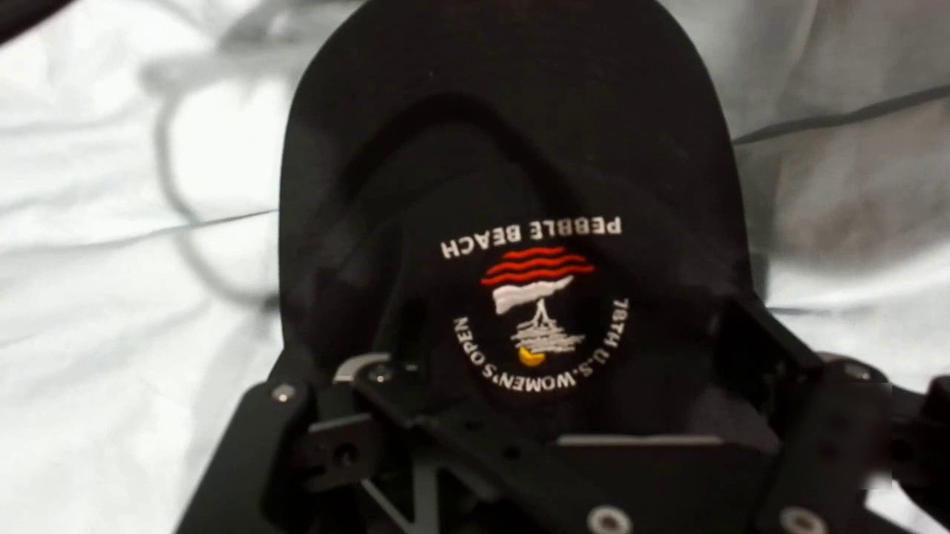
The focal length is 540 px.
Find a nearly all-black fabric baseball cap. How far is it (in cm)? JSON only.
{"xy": [516, 247], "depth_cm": 15.5}
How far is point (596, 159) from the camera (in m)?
0.17
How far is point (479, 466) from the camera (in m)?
0.08
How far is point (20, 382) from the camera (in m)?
0.21
